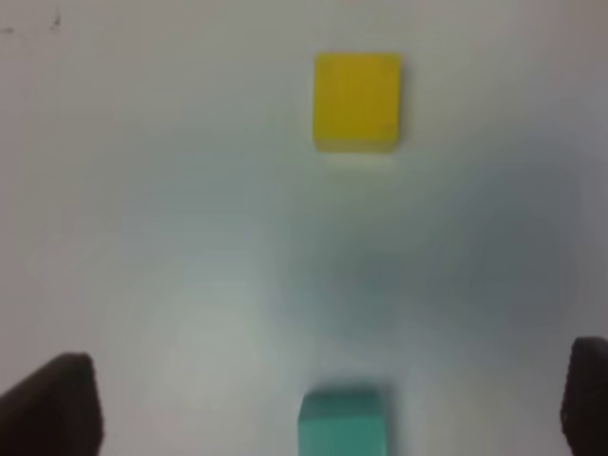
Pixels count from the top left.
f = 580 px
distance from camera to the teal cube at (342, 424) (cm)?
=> 26.5 centimeters
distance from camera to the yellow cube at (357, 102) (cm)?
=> 27.3 centimeters
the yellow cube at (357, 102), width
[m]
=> 0.041 meters
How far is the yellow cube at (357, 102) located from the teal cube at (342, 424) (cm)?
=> 14.9 centimeters
